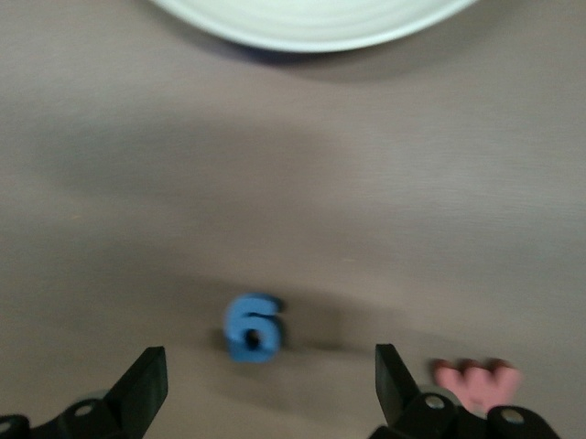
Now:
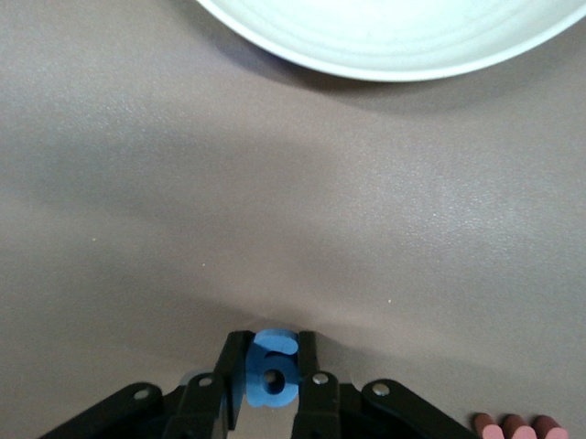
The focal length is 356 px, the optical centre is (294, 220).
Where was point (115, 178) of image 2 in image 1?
[95, 159]
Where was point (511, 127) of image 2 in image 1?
[455, 90]
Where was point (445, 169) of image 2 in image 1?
[394, 133]
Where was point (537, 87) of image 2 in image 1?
[478, 50]
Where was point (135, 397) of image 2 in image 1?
on the gripper
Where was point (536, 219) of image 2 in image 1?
[483, 176]
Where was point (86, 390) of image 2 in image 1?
[85, 351]
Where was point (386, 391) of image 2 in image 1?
on the gripper
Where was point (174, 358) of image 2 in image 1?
[159, 319]
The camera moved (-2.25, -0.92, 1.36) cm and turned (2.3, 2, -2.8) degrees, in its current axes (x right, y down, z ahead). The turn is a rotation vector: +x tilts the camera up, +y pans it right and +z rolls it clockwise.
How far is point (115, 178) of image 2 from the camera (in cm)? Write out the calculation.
In image 1: (95, 159)
Lens distortion: small
With the camera's turn undone = (95, 159) rotated by (-2.3, -2, 2.8) degrees = (83, 162)
Shift in x = 83 − 115 = -32 px
Pixels from centre = 83 − 294 = -211 px
Depth = (focal length × move right − pixels from centre × move ahead) ÷ shift = (356 × (-2.25) − (-211) × 1.36) ÷ (-32) = (-801 − (-286.96)) ÷ (-32) = -514.04 ÷ (-32) = 16.1 cm
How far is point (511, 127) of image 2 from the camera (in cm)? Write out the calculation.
In image 1: (455, 90)
Lens distortion: small
With the camera's turn undone = (455, 90) rotated by (-2.3, -2, 2.8) degrees = (444, 115)
Shift in x = 444 − 511 = -67 px
Pixels from centre = 444 − 294 = 150 px
Depth = (focal length × move right − pixels from centre × move ahead) ÷ shift = (356 × (-2.25) − 150 × 1.36) ÷ (-67) = (-801 − 204) ÷ (-67) = -1005 ÷ (-67) = 15.0 cm
